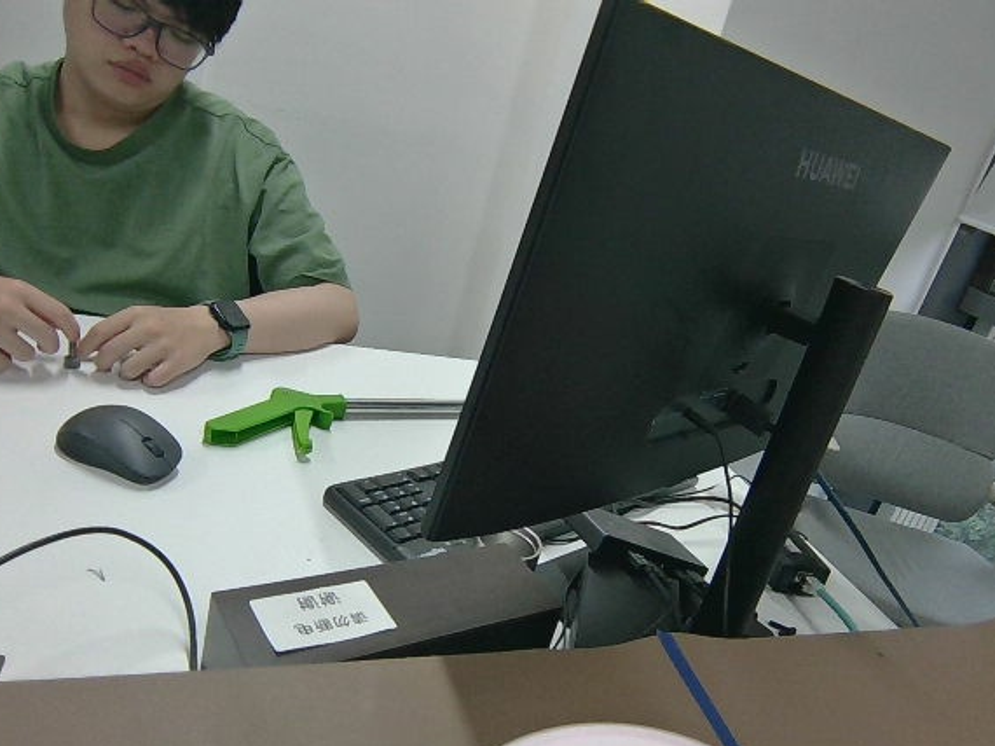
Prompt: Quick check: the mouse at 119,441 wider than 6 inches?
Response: no

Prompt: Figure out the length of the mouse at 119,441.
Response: 3.9 inches

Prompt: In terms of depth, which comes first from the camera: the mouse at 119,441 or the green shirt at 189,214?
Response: the mouse

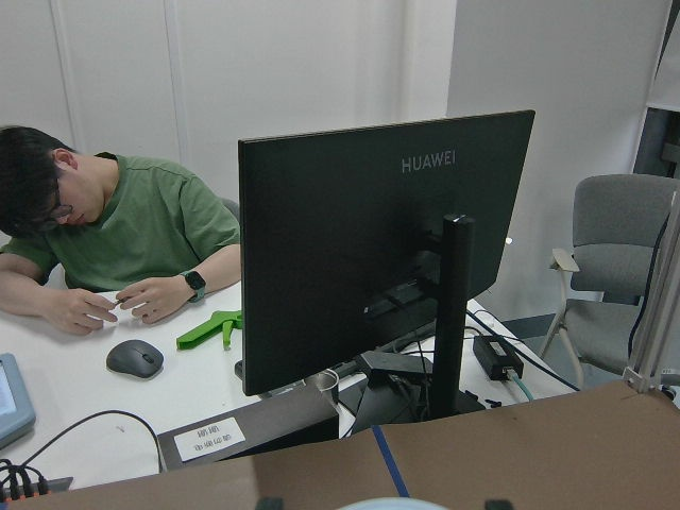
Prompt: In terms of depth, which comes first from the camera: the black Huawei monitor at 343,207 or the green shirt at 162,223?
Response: the black Huawei monitor

